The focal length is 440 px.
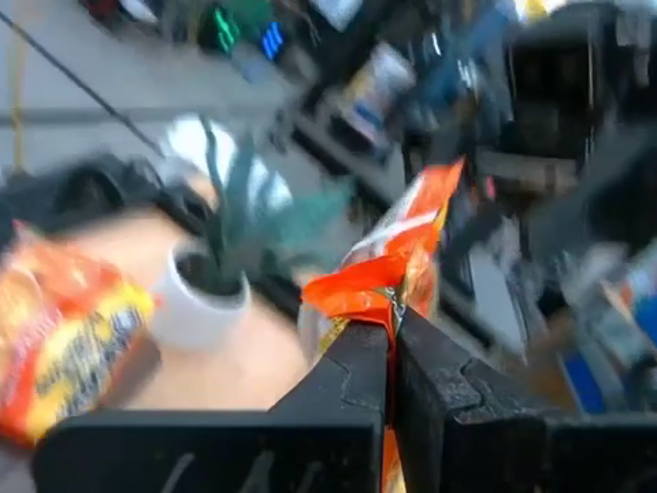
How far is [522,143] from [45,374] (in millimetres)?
348

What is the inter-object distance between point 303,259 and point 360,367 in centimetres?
38.6

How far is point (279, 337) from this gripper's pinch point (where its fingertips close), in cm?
50.7

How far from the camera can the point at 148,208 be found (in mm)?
623

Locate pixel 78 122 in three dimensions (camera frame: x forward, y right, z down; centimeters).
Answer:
(230.3, -127.6, -63.3)

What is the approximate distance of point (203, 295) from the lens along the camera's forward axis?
0.47m

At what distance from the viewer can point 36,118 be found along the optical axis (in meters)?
2.11

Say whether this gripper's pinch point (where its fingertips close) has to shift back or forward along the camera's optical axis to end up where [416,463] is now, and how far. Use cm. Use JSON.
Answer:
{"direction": "back", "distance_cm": 3.4}

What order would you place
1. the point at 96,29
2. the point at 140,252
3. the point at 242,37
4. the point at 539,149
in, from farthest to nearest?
the point at 242,37
the point at 96,29
the point at 140,252
the point at 539,149

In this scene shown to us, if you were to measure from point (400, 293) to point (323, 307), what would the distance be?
1.8 centimetres

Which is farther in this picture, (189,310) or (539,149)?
(189,310)

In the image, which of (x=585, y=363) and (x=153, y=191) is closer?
(x=153, y=191)

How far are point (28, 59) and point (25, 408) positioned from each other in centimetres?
278.4

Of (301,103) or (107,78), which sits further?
(107,78)

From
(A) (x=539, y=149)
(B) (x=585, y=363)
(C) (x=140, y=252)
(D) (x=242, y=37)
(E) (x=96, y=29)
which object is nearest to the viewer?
(A) (x=539, y=149)

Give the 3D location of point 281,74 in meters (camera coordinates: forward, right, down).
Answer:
(5.165, -0.544, -1.987)

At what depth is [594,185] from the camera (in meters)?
0.19

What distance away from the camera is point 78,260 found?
342mm

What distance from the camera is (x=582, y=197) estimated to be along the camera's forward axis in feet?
0.62

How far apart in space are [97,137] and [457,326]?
82.65 inches

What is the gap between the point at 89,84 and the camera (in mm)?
2657

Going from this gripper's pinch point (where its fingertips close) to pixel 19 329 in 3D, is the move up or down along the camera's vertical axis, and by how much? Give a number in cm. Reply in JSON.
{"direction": "down", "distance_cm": 3.7}

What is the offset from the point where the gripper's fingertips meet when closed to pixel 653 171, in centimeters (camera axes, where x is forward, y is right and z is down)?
(8.3, 13.1, -5.4)

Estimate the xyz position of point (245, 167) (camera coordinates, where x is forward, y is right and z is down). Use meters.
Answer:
(0.484, -0.089, -0.085)

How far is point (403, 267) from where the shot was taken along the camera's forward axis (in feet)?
0.34

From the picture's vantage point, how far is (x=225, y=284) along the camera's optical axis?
481 mm

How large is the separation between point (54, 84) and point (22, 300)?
2614 millimetres
